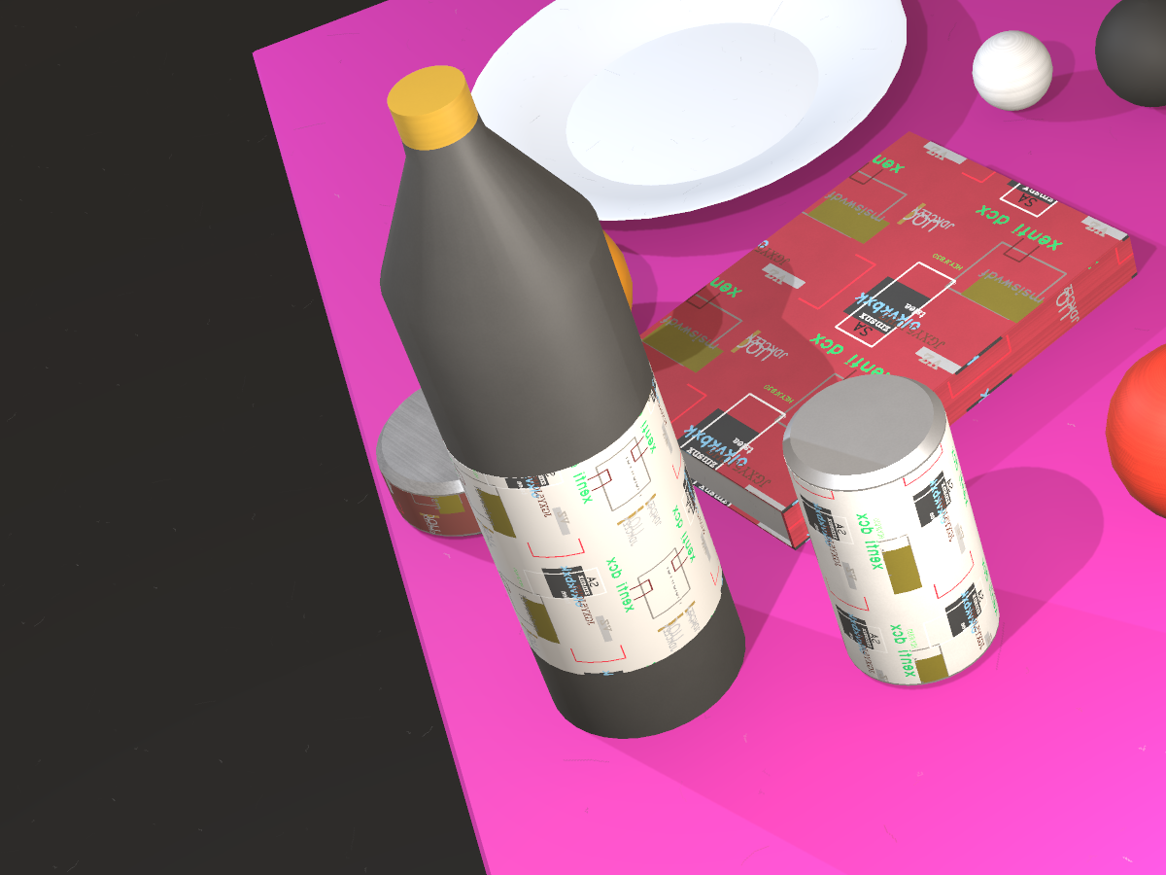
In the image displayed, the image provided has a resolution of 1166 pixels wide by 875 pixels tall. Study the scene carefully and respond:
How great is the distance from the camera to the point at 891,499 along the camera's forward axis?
1.171 m

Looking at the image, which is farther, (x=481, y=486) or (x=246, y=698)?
(x=246, y=698)

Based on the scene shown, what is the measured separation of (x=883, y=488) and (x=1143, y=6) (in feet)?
1.294

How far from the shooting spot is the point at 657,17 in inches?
64.94

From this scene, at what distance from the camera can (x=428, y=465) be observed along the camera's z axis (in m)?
1.382

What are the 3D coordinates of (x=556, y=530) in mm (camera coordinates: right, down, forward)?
(-11, 37, 1188)

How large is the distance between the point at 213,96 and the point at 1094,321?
90.27 inches

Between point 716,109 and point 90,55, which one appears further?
point 90,55

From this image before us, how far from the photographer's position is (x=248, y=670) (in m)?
2.796

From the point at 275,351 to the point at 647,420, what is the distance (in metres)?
1.993

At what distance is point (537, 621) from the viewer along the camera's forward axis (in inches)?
48.69

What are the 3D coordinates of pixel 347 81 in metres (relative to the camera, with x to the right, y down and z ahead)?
(-0.134, -0.202, 1.706)

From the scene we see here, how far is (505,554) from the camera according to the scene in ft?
3.983

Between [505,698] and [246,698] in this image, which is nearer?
[505,698]

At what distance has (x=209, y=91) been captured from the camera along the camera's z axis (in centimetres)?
355.5

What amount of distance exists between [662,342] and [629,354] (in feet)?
0.828

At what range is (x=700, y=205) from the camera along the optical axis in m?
1.488
